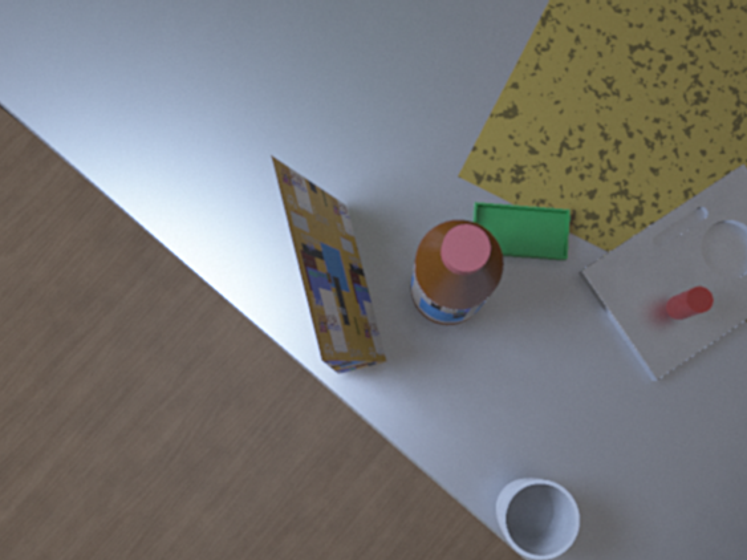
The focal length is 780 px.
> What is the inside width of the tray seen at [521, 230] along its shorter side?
About 1.5 inches.
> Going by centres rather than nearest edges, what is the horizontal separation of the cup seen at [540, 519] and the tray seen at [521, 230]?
About 8.9 inches.
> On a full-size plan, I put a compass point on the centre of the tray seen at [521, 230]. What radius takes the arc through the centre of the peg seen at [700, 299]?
About 5.6 inches.
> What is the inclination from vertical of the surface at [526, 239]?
About 90°.
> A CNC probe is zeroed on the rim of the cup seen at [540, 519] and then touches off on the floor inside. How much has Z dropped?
About 2.3 inches.
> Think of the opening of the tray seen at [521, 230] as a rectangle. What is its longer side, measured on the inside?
About 3.0 inches.
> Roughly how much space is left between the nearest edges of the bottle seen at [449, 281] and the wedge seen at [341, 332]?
About 1.3 inches.
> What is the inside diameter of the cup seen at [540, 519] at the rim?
About 2.0 inches.
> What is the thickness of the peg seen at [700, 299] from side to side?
About 0.8 inches.
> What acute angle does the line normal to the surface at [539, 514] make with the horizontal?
About 90°.
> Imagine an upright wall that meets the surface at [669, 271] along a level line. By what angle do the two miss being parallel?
About 90°.
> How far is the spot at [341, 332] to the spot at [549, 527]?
About 9.2 inches.
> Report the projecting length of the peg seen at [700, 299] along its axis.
About 1.7 inches.
